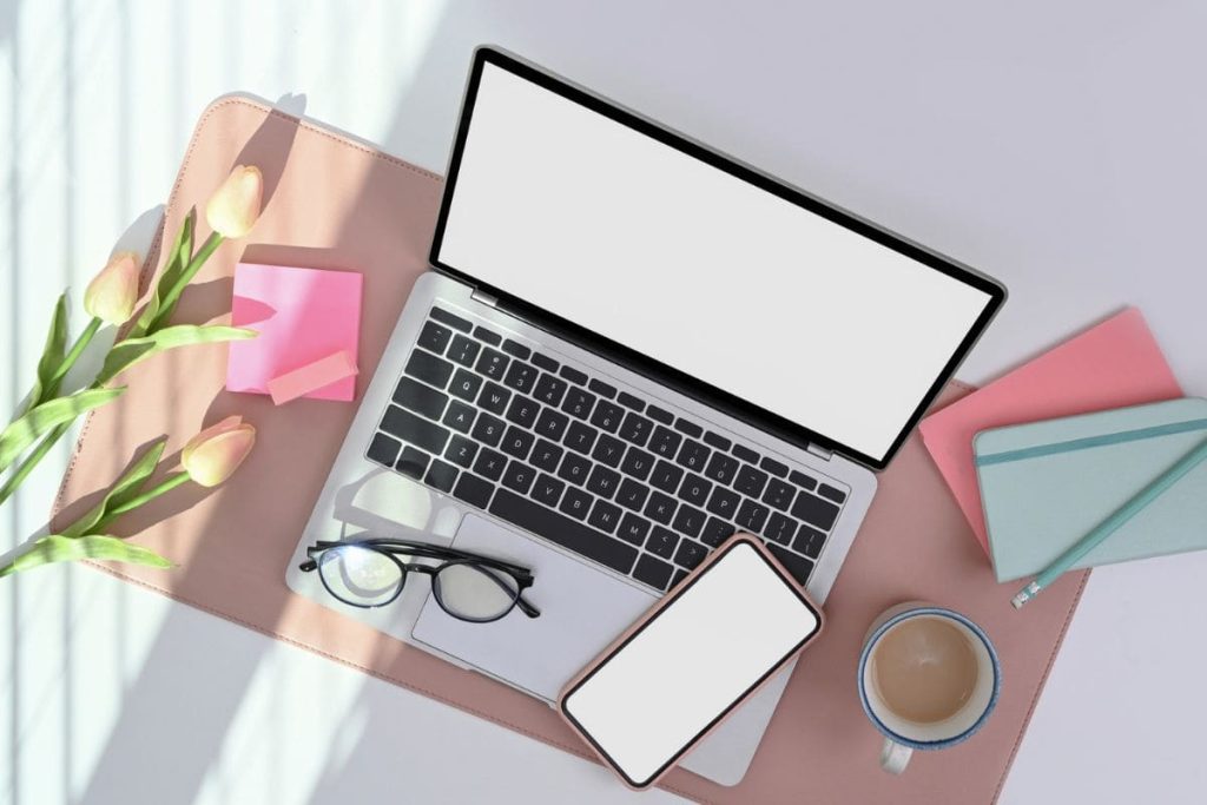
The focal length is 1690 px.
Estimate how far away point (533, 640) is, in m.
1.006
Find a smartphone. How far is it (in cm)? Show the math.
Pixel: (690, 660)
Edges: (593, 747), (786, 573)
Size in pixels = sqrt((786 - 593)^2 + (747 - 573)^2) = 260 px
True size: about 15.3 cm
Depth = focal length * true size / size in pixels = 1690 * 15.3 / 260 = 99.5 cm
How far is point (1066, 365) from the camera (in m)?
1.019
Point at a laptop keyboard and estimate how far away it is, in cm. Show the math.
Pixel: (591, 460)
Edges: (395, 391), (822, 543)
Size in pixels = sqrt((822 - 395)^2 + (543 - 391)^2) = 453 px
True size: about 26.9 cm
Depth = focal length * true size / size in pixels = 1690 * 26.9 / 453 = 100.4 cm
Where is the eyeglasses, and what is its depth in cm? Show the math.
Pixel: (450, 576)
Edges: (303, 562), (540, 611)
Size in pixels = sqrt((540 - 303)^2 + (611 - 562)^2) = 242 px
True size: about 14.3 cm
Depth = focal length * true size / size in pixels = 1690 * 14.3 / 242 = 99.9 cm
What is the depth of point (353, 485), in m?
1.002
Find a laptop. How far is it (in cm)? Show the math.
Pixel: (632, 380)
Edges: (299, 591), (878, 229)
Size in pixels = sqrt((878 - 299)^2 + (591 - 229)^2) = 683 px
True size: about 40.0 cm
Depth = focal length * true size / size in pixels = 1690 * 40.0 / 683 = 99.0 cm
